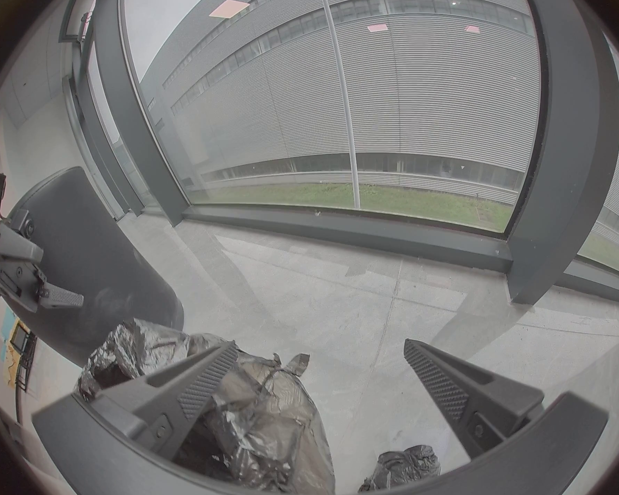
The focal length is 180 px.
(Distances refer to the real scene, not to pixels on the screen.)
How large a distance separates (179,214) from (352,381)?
3.694ft

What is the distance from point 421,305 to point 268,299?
0.32 metres

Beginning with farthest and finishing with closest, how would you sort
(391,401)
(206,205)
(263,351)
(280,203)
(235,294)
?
(206,205) → (280,203) → (235,294) → (263,351) → (391,401)

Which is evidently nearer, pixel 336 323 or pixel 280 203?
pixel 336 323

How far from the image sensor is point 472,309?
24.8 cm

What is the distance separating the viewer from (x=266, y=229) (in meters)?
0.58

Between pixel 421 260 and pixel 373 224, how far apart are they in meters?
0.14

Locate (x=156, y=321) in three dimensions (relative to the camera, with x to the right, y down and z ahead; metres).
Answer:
(-0.335, 0.155, 0.301)

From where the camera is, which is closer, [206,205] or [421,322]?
[421,322]

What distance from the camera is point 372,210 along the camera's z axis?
1.440 ft

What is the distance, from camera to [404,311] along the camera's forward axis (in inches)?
11.50

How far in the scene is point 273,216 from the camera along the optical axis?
56.3 centimetres

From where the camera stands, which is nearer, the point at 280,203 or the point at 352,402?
the point at 352,402

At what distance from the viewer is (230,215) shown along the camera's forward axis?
0.66 m

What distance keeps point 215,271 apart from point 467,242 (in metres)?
0.66

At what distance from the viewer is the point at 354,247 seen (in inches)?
17.18

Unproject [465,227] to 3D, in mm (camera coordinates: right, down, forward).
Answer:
(347, -48, 317)

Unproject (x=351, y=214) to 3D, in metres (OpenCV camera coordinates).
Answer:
(0.111, -0.087, 0.463)

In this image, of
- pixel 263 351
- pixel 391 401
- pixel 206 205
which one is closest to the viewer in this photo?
pixel 391 401

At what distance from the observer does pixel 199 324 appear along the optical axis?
38.0 cm

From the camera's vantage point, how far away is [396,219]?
1.319 feet

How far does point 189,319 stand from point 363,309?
426 millimetres

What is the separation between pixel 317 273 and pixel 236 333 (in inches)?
8.79
